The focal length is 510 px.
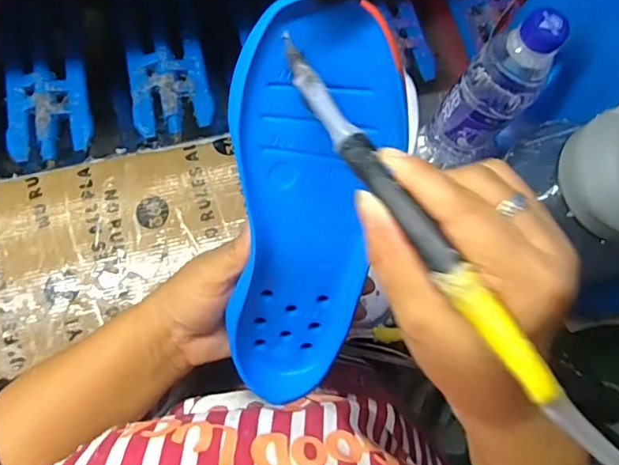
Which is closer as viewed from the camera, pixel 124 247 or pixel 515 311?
pixel 515 311

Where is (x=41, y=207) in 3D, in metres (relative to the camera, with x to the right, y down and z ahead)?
(-0.280, -0.028, 0.541)

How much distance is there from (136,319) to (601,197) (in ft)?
0.951

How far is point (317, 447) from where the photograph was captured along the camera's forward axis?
267mm

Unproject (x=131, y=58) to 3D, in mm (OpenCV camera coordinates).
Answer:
(-223, -219, 623)

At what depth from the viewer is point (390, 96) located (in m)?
0.255

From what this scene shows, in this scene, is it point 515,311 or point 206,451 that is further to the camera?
point 206,451

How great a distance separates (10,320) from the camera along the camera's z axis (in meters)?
0.521

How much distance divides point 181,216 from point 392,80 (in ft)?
1.139

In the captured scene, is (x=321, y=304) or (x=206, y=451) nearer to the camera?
(x=206, y=451)

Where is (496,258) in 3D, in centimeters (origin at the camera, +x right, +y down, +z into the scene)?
(6.7, 0.8, 18.6)

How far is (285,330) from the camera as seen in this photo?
333 millimetres

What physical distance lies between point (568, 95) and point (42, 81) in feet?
1.892

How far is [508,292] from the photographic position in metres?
0.184

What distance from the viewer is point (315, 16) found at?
230 mm

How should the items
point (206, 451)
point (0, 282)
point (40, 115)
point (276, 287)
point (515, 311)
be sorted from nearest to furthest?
1. point (515, 311)
2. point (206, 451)
3. point (276, 287)
4. point (0, 282)
5. point (40, 115)

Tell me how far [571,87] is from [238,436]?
1.246 ft

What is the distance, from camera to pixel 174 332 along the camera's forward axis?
0.333 meters

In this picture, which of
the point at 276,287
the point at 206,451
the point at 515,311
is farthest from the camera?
the point at 276,287

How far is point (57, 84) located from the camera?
0.613 m

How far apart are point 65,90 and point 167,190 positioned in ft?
0.673

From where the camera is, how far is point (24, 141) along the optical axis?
594mm

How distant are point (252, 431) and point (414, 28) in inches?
21.99
